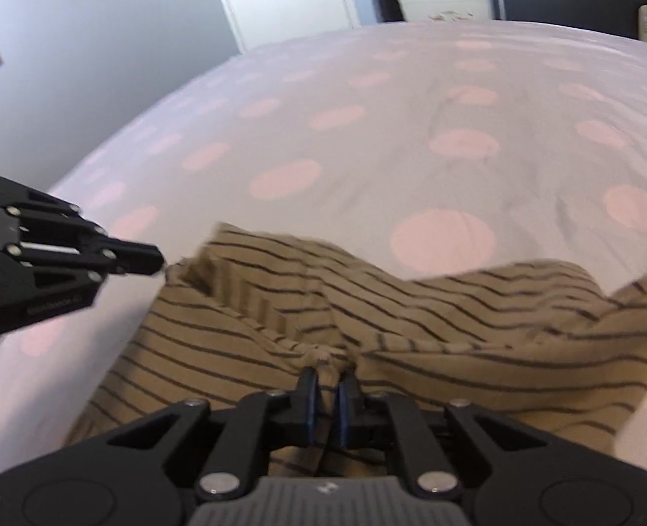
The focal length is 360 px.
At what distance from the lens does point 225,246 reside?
215 millimetres

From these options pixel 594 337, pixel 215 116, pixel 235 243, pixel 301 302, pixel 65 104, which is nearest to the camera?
pixel 594 337

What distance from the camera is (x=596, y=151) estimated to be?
0.810ft

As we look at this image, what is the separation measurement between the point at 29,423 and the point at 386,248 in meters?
0.274

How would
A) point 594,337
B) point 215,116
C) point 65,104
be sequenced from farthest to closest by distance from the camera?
point 65,104 > point 215,116 > point 594,337

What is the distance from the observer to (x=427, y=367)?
11.6cm

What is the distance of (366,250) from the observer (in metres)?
0.223

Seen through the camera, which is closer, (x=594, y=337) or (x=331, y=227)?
(x=594, y=337)

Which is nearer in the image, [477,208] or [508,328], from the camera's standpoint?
[508,328]

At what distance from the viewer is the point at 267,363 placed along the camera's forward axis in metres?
0.149

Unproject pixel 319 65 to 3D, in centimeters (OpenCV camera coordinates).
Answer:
(-0.9, -36.4, 61.3)

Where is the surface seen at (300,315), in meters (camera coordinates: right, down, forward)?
(-0.010, 0.023, 0.166)

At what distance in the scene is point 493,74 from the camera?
1.371 ft

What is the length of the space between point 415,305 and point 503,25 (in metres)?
0.907

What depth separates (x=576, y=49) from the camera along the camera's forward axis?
1.619 feet

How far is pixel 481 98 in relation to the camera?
36.1 cm

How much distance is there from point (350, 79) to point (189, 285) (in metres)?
0.428

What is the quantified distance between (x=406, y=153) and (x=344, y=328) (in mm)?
198

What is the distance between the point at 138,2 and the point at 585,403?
81.87 inches

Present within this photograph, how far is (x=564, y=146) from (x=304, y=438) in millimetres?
314

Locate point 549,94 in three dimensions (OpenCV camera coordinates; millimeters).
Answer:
(267, -205, 346)

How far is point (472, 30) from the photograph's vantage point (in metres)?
0.675

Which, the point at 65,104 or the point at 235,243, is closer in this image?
the point at 235,243
